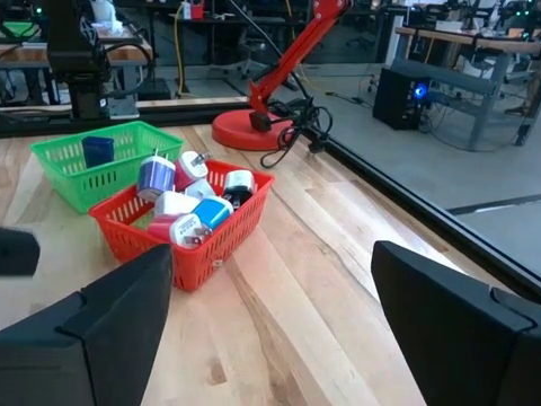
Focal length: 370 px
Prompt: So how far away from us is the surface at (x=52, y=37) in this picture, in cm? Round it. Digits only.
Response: 51

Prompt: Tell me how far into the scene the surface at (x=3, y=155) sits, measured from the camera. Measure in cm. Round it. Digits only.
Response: 52

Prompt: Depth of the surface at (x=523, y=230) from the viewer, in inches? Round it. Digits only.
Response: 79

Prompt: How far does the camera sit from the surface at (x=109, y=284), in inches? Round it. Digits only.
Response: 3

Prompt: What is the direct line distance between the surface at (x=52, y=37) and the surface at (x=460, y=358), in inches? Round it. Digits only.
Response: 25

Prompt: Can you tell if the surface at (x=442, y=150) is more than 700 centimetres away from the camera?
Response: nope

